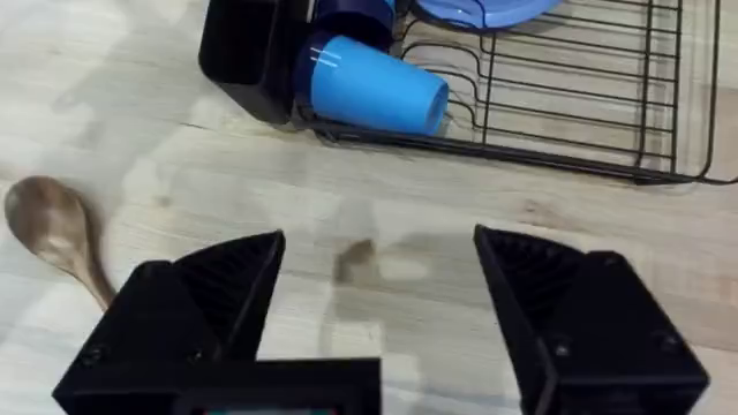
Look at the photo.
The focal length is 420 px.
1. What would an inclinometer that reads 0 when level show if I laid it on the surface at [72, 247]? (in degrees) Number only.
6
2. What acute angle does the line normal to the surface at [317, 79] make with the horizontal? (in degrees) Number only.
62
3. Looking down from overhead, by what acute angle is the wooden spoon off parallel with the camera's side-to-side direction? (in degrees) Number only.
43
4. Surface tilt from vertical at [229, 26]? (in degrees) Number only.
6
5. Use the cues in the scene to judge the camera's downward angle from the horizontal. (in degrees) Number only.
83
